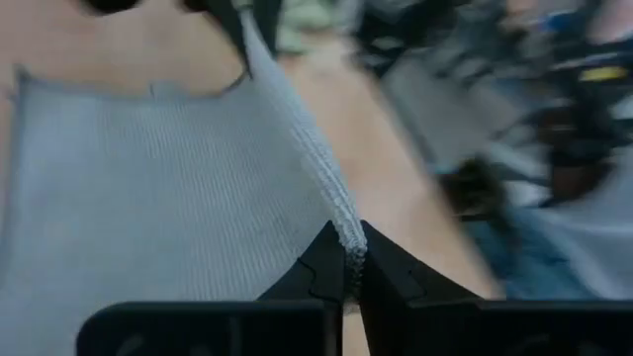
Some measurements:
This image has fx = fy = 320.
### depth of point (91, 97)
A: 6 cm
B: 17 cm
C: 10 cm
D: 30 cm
B

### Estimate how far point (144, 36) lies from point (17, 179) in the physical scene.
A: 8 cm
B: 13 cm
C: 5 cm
B

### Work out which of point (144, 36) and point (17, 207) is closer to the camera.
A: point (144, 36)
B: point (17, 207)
B

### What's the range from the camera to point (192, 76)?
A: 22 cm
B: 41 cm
A

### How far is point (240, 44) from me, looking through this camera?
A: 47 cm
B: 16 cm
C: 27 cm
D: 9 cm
B

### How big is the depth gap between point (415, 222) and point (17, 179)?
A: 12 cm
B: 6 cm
A

